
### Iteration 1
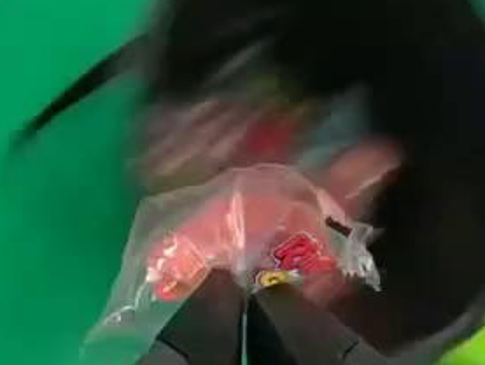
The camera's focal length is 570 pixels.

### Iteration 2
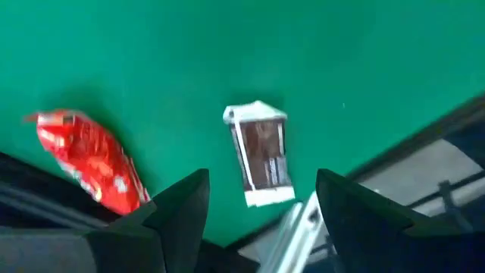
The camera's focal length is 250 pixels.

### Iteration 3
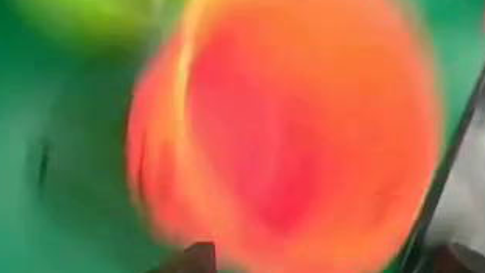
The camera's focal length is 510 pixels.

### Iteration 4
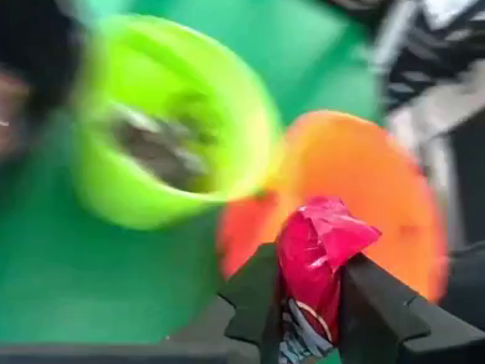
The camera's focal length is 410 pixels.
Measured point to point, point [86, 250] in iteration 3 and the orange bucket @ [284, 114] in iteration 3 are 17.6 centimeters apart.
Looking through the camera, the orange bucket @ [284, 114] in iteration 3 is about 40.1 centimeters away.
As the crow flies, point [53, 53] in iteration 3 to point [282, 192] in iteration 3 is 19.4 centimeters.
